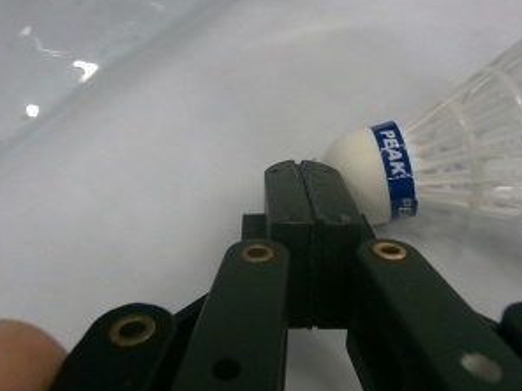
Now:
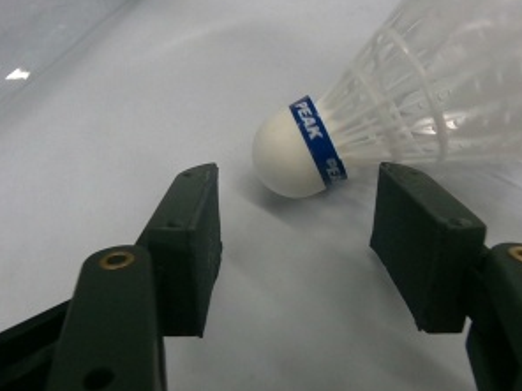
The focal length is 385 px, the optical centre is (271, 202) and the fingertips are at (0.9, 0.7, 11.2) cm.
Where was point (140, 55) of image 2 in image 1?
[251, 43]
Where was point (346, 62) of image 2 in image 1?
[448, 93]
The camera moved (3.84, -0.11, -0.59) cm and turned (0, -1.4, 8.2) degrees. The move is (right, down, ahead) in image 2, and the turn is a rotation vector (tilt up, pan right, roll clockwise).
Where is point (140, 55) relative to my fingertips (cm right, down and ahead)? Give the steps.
In image 1: (251, 43)
Lens distortion: small
Corrected for the turn = (251, 43) rotated by (0, 1.4, -8.2) degrees = (238, 47)
Shift in x = 238 - 140 = 98 px
Pixels from centre = 238 - 271 = -33 px
Depth = (focal length · move right - pixels from centre · move ahead) / shift = (385 · 3.84 - (-33) · (-0.59)) / 98 = (1478.4 - 19.47) / 98 = 1458.93 / 98 = 14.9 cm
Right of the camera = (x - centre x) · depth / focal length = (140 - 271) · 14.9 / 385 = -5.1 cm
Down from the camera = (y - centre y) · depth / focal length = (55 - 202) · 14.9 / 385 = -5.7 cm
From the fingertips = (right, down, depth) - fingertips = (-5.1, -5.7, 14.9) - (0.9, 0.7, 11.2) = (-6.0, -6.4, 3.7) cm
Between the fingers? no
